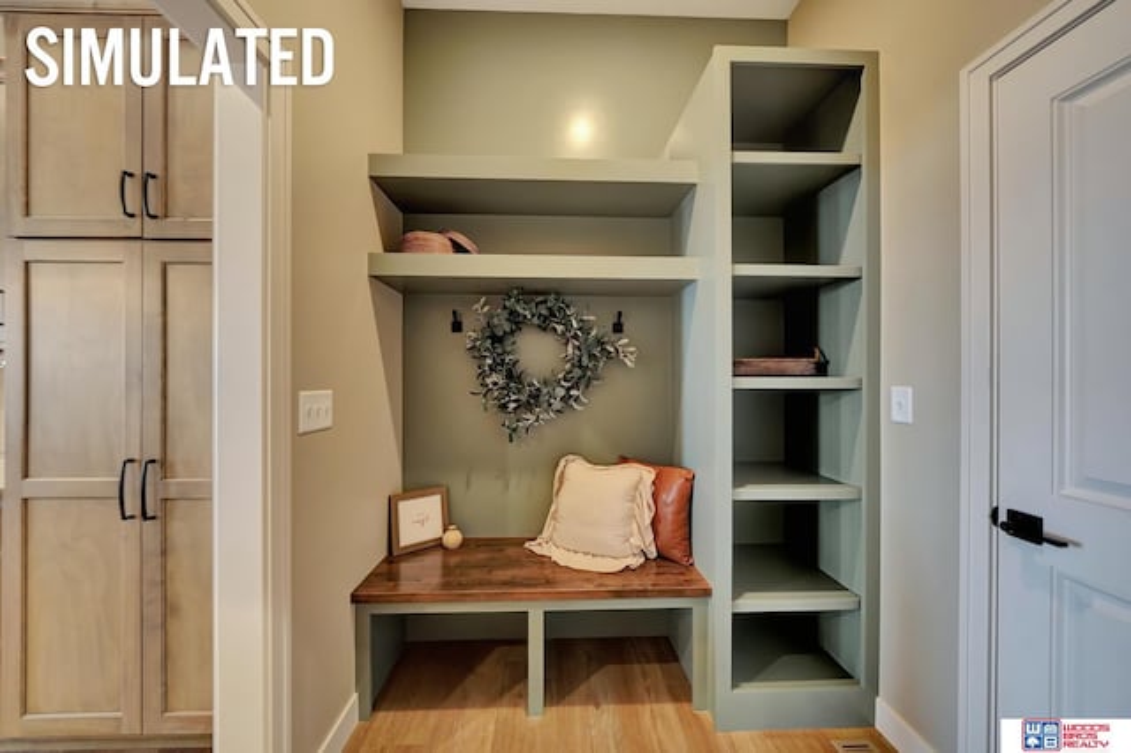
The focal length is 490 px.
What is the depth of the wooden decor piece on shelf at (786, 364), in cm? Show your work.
Opposite edges: (732, 365), (828, 361)
True size ≈ 36.9 cm
Size in the image = √((828 - 732)² + (365 - 361)²) = 96 px
Depth = focal length × true size / size in the image = 490 × 36.9 / 96 = 188.3 cm
